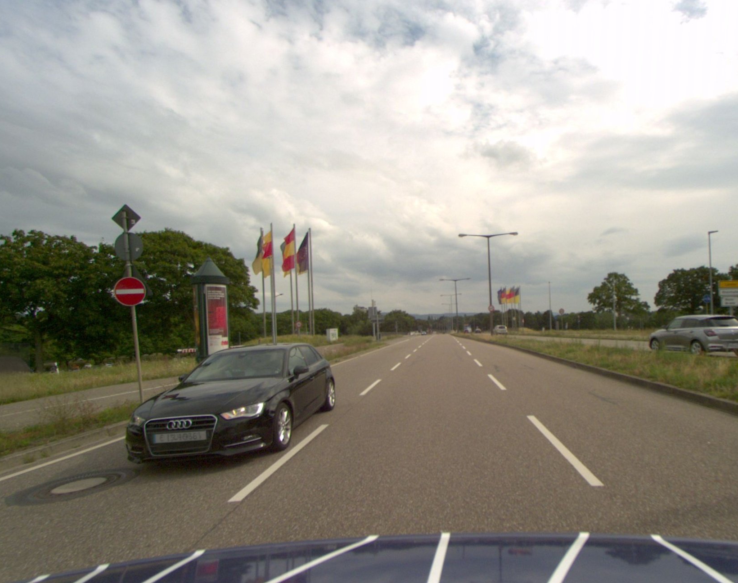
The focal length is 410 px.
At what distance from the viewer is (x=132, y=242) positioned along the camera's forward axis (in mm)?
43805

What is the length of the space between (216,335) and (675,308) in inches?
2659

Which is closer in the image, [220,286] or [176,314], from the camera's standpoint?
[220,286]

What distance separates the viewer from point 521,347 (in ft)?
74.6

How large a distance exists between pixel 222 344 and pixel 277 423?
17.0 metres

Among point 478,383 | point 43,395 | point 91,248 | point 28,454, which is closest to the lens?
point 28,454

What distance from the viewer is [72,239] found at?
137ft

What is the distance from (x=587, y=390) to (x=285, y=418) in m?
7.46

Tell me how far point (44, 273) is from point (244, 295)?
1572cm

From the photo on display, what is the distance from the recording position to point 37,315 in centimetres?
4121

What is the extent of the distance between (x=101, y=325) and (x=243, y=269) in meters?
12.5

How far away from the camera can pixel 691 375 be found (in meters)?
8.49

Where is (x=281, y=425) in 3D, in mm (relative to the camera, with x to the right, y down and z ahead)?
(-1092, 1772, 5554)

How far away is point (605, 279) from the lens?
6610 cm

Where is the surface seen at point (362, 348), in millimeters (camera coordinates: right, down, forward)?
(-175, 4367, 31258)

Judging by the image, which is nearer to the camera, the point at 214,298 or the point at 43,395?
the point at 43,395

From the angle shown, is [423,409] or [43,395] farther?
[43,395]

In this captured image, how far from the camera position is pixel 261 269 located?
74892mm

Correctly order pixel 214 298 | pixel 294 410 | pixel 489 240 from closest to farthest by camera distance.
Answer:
pixel 294 410 < pixel 214 298 < pixel 489 240

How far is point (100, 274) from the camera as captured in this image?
39.8 m

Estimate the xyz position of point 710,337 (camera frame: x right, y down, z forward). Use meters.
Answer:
(10.73, 1.39, 11.03)

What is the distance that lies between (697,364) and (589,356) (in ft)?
17.9

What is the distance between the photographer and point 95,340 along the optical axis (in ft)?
153
